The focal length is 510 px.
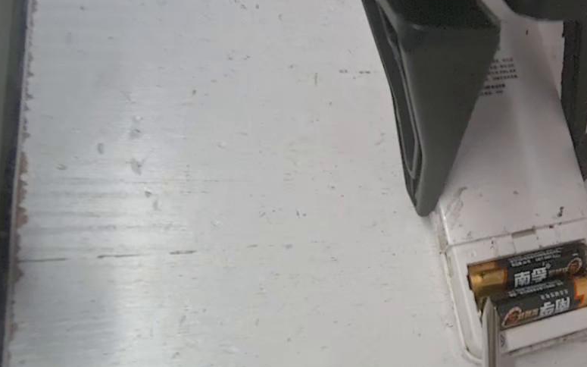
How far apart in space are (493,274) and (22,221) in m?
0.14

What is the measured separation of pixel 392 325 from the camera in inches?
6.36

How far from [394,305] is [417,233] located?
0.03m

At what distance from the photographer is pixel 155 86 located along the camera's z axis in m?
0.19

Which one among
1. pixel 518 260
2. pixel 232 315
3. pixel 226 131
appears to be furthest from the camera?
pixel 226 131

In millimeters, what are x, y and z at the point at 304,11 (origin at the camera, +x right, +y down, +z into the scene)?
(7, -59, 203)

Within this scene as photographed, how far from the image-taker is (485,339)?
5.50 inches

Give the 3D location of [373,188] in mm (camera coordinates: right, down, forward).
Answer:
(28, 2, 178)

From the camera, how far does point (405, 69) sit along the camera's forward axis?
4.67 inches

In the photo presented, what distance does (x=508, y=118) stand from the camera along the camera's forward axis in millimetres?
163

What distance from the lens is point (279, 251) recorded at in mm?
172

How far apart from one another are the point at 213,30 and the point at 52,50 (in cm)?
4.6

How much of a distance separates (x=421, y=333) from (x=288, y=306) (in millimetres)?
43

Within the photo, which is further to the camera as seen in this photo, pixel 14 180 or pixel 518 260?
pixel 14 180

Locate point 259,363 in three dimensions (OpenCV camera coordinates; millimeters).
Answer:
(-9, 51, 161)

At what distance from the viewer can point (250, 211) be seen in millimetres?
177

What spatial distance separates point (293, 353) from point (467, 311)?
0.180 ft

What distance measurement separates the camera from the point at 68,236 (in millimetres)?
178

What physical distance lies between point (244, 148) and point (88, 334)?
6.7 centimetres

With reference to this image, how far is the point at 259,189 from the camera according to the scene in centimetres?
17.9

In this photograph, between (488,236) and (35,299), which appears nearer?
(488,236)

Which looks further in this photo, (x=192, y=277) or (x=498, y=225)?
(x=192, y=277)

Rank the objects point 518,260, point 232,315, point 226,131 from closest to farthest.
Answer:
point 518,260 < point 232,315 < point 226,131
